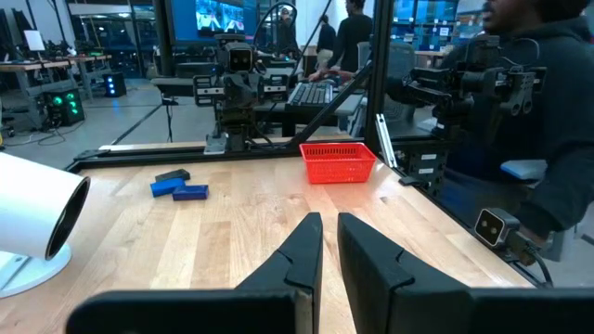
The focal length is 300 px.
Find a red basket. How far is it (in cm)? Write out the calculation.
Location: (339, 162)
Opposite edges: (305, 164), (374, 161)
Apparent size = √((374 - 305)² + (164 - 161)²) = 69 px
Real size ≈ 14.2 cm
Distance = focal length × real size / apparent size = 300 × 14.2 / 69 = 61.7 cm
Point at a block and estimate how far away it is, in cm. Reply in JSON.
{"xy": [161, 188], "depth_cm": 56.4}
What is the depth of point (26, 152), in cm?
278.4
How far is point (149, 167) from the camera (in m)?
0.692
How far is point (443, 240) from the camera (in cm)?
44.7
